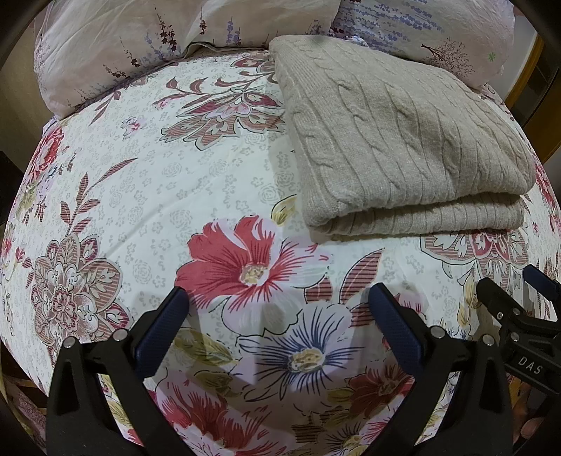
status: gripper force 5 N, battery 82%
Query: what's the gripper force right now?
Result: the gripper force is 5 N.
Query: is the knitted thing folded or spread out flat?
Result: it's folded over into a bundle.
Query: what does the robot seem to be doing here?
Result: it looks like it's folding or handling a knitted item on a bed.
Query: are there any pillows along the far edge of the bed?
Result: yes, there are
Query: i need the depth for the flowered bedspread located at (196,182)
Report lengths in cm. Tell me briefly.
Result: 12.6 centimetres.
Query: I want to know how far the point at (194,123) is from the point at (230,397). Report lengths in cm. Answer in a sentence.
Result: The distance is about 18.7 centimetres.
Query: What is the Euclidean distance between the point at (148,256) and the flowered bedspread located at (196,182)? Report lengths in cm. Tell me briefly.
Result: Straight line: 5.5 centimetres.
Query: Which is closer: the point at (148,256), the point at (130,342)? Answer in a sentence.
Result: The nearer one is the point at (130,342).
